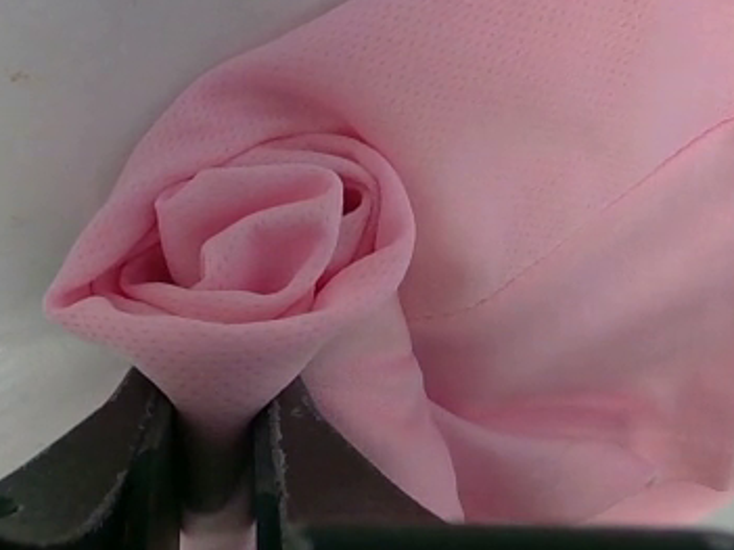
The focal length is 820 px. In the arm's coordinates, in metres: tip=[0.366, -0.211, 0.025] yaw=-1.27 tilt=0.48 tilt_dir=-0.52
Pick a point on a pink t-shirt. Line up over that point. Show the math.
Pink t-shirt: at (555, 155)
Where the gripper would land: (208, 322)
Error right in the picture ≈ 0.072 m
Error up in the picture ≈ 0.026 m
Picture right, in the arm's axes = (cos(yaw), sin(yaw)) = (cos(-1.27), sin(-1.27)) = (0.296, -0.955)
Picture up, in the arm's axes = (-sin(yaw), cos(yaw)) = (0.955, 0.296)
Move = error right × picture right + error up × picture up = 0.072 × (0.296, -0.955) + 0.026 × (0.955, 0.296) = (0.046, -0.061) m
Goal = tip + move = (0.366, -0.211) + (0.046, -0.061) = (0.412, -0.272) m
Length of the move = √(0.046² + (-0.061)²) = 0.076 m
Lined up already (within 0.02 m)? 0.076 ≥ 0.02, so no
